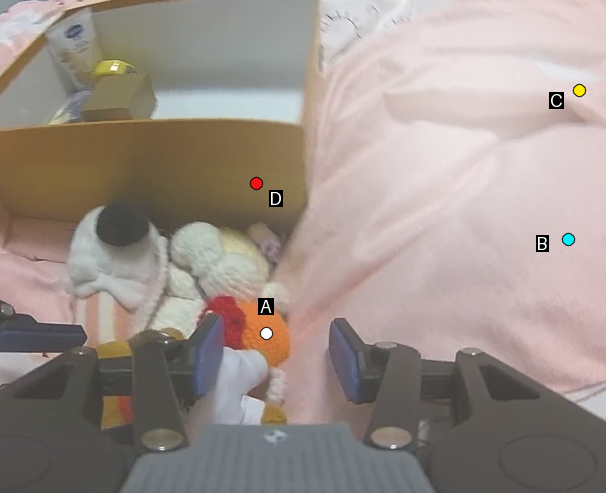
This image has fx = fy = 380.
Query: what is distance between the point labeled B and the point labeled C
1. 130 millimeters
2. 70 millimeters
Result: 1
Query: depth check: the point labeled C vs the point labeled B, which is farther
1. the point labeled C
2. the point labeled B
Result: 1
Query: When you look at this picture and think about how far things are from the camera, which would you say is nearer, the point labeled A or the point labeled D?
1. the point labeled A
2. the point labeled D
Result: 1
